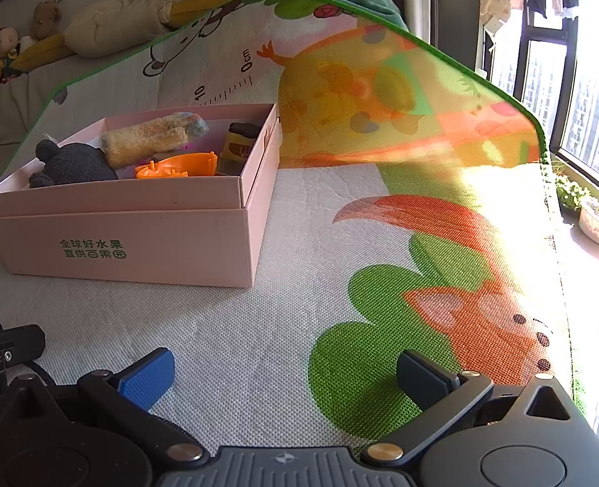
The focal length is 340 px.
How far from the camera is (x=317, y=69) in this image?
1.439 ft

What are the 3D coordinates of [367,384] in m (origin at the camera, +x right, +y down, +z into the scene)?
(0.031, 0.062, 0.139)

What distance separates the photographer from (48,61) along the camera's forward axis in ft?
3.032

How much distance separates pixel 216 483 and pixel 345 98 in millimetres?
450

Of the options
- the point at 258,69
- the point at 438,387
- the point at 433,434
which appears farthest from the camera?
the point at 258,69

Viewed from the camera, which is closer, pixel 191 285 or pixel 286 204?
pixel 191 285

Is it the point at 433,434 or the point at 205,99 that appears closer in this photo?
the point at 433,434

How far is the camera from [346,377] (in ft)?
0.467

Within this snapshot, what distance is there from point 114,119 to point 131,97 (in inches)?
14.51

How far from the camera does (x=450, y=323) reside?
0.169 meters

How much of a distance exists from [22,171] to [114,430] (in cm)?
23.3

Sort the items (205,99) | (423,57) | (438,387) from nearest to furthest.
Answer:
(438,387) < (423,57) < (205,99)

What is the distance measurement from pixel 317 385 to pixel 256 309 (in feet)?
0.182

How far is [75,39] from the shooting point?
0.824 metres

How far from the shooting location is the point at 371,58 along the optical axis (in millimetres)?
415

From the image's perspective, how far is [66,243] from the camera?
0.169 m

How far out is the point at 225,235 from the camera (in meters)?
0.168

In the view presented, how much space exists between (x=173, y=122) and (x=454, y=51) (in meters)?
1.024

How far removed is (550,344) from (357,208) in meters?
0.178

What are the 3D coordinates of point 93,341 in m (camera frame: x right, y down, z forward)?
(-0.109, 0.050, 0.150)

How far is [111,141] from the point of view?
0.761ft

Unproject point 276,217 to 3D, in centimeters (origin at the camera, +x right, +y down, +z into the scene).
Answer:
(-1.7, -1.9, 25.8)

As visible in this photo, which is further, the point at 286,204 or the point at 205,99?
the point at 205,99
